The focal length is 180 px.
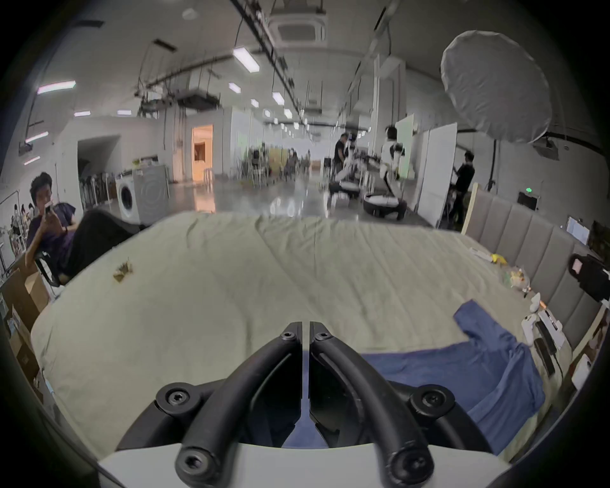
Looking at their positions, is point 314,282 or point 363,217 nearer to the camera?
point 314,282

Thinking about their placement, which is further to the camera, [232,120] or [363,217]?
[232,120]

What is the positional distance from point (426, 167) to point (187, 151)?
316.68 inches

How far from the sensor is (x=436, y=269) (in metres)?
0.560

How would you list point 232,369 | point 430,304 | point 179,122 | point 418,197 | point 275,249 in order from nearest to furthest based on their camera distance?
point 232,369 < point 430,304 < point 275,249 < point 418,197 < point 179,122

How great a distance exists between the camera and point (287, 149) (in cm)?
621.2

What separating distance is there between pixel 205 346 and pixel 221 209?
10.454 ft

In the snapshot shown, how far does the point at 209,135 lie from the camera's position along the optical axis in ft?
18.513

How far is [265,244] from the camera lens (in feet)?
2.126

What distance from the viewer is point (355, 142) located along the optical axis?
354.5 cm

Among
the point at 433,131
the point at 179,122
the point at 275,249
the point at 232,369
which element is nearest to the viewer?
the point at 232,369

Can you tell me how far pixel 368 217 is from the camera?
9.276 feet

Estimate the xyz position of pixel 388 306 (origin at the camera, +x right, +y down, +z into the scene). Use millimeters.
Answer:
(201, 151, 396)

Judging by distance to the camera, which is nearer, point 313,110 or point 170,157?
point 170,157

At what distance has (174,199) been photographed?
371.7cm

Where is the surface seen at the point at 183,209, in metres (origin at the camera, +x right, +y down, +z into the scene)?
(-2.388, -0.695, 3.005)

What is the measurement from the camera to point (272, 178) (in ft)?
20.080

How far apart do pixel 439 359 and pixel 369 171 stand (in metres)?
3.935

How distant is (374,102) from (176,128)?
24.159 feet

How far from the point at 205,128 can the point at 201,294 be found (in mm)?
7891

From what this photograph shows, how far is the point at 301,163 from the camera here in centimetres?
648.2

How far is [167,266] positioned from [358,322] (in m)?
0.573

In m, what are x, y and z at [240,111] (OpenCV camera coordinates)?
(-2.603, -5.394, 5.741)
